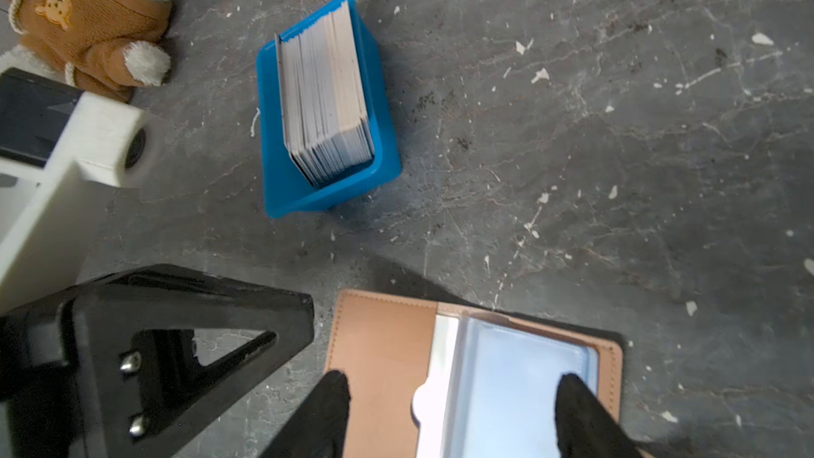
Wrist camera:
### sideways and vertical correction to aim the gripper at the credit cards located at x=324, y=98?
(a) 79 mm right, 19 mm up
(b) 79 mm left, 19 mm up
(b)

### Gripper needs to face the sleeves located at x=520, y=409. What's the shift across and up/down?
(a) 36 mm left, 102 mm up
(b) 36 mm right, 102 mm down
(c) 36 mm left, 102 mm down
(d) 36 mm right, 102 mm up
(b)

### distance from camera to the small blue tray located at x=333, y=188?
(a) 235 mm
(b) 84 mm
(c) 393 mm
(d) 140 mm
(a)

